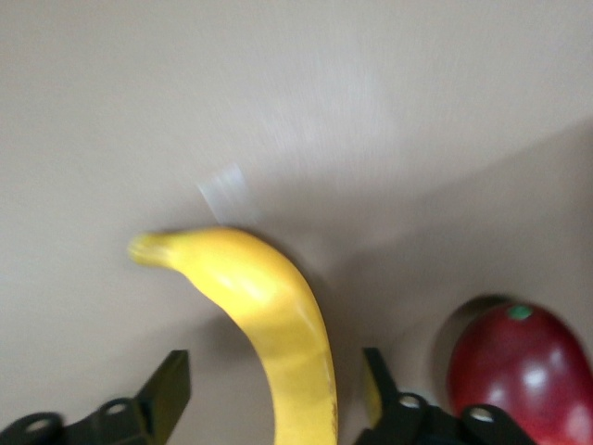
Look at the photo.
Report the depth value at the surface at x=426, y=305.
Depth: 19.3 centimeters.
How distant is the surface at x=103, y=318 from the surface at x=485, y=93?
Estimated: 23.3 centimeters.
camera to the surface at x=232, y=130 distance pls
It's 18.2 centimeters away.
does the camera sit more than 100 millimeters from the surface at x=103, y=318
yes
